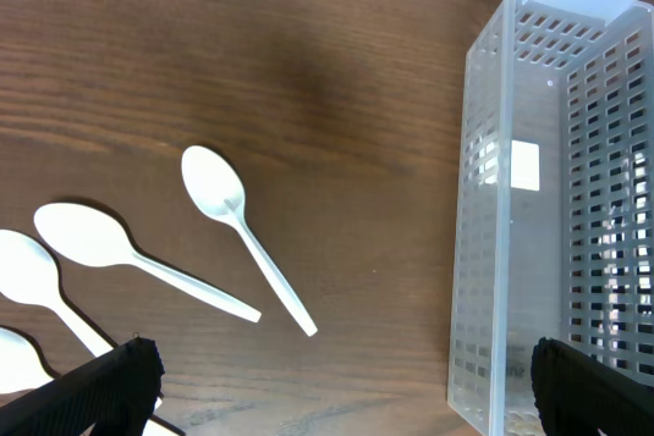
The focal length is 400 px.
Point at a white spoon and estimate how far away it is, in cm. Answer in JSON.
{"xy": [78, 230], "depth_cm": 28.5}
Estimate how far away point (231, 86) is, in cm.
32.8
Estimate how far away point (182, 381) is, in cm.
28.3
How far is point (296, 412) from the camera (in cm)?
29.5
